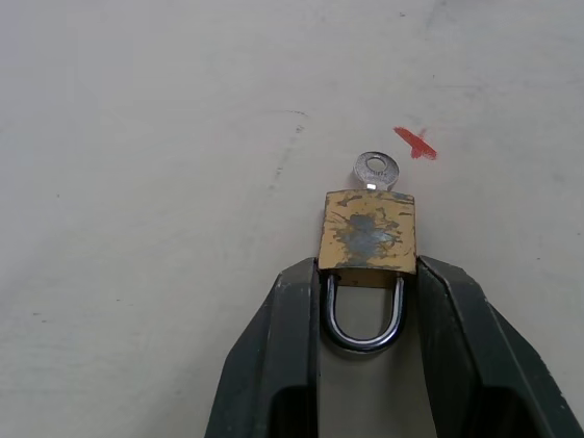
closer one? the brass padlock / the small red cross The brass padlock
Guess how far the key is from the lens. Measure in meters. 0.110m
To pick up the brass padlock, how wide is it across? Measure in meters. 0.022m
